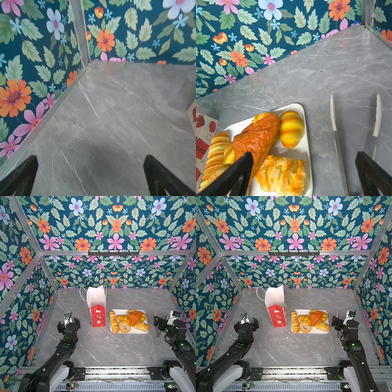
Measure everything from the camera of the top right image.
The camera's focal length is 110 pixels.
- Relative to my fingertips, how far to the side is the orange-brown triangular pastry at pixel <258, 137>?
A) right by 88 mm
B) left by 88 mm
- B)
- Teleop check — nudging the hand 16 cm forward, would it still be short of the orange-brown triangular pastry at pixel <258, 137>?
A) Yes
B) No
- B)
